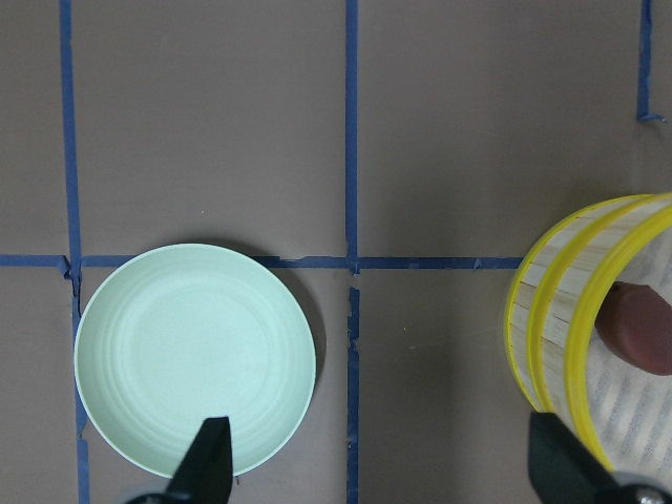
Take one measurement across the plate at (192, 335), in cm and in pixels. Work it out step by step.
True size ≈ 20.0 cm
Edge pixels: (74, 363), (314, 356)
Size in pixels = √((314 − 74)² + (363 − 356)²) = 240 px
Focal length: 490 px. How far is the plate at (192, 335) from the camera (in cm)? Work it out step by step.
Distance = focal length × true size / size in pixels = 490 × 20.0 / 240 = 40.8 cm
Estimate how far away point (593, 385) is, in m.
0.340
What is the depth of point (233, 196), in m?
0.421
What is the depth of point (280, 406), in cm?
42.2
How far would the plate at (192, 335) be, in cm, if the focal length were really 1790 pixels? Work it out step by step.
Distance = focal length × true size / size in pixels = 1790 × 20.0 / 240 = 149.2 cm
